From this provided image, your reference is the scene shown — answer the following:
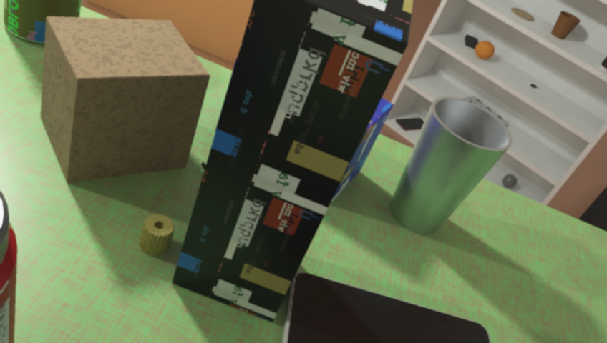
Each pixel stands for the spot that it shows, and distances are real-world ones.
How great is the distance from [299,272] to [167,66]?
17.6 centimetres

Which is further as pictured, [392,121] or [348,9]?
[392,121]

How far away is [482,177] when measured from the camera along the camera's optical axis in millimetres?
473

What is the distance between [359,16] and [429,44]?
2.131m

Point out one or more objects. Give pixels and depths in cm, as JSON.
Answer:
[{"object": "gear", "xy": [156, 235], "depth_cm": 38.7}]

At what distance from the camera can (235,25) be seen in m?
2.348

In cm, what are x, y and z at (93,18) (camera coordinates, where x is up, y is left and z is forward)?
(11.3, 15.6, 43.1)

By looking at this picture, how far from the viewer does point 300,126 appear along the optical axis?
298mm

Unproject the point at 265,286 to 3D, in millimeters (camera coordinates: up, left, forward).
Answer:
(-74, 24, 371)

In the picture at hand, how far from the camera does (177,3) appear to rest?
2.357 meters

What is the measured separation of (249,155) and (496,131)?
10.18 inches

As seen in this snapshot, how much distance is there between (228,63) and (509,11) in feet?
3.667

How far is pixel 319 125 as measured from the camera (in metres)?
0.295

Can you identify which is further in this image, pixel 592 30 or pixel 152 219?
pixel 592 30

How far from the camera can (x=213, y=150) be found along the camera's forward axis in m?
0.317

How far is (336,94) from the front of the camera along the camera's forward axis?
283 millimetres

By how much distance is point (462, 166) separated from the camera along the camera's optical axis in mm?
454

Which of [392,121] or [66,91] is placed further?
[392,121]
